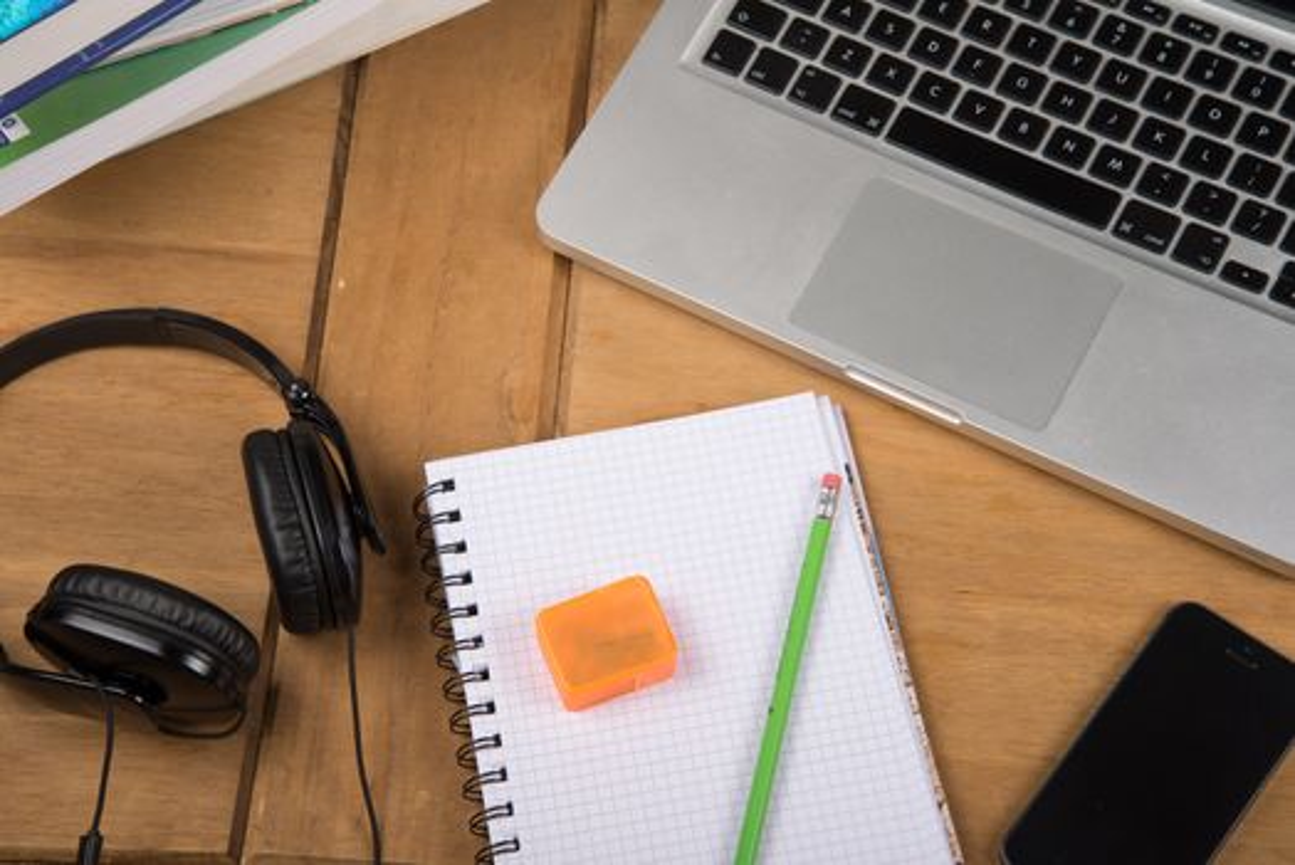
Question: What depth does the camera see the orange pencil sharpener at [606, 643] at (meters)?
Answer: 0.851 meters

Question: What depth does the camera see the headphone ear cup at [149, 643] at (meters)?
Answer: 0.802 meters

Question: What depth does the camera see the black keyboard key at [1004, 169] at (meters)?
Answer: 0.926 meters

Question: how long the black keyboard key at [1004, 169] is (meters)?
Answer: 0.090 meters

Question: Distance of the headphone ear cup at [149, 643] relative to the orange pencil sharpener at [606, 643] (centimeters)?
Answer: 15.8 centimeters

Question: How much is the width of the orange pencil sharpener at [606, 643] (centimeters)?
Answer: 4.4 centimeters

